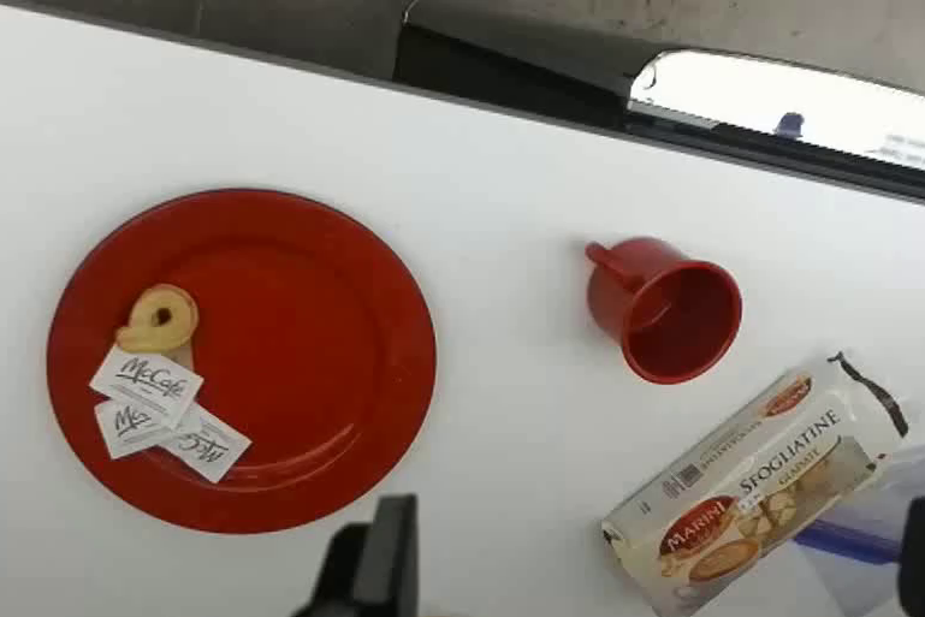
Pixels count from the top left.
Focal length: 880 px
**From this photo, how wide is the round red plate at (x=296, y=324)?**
about 25.9 cm

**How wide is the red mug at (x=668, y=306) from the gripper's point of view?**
about 10.9 cm

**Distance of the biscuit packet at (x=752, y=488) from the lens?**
about 75.0 cm

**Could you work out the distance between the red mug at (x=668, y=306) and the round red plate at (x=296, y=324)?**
about 28.5 cm

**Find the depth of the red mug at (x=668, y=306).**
about 68.8 cm

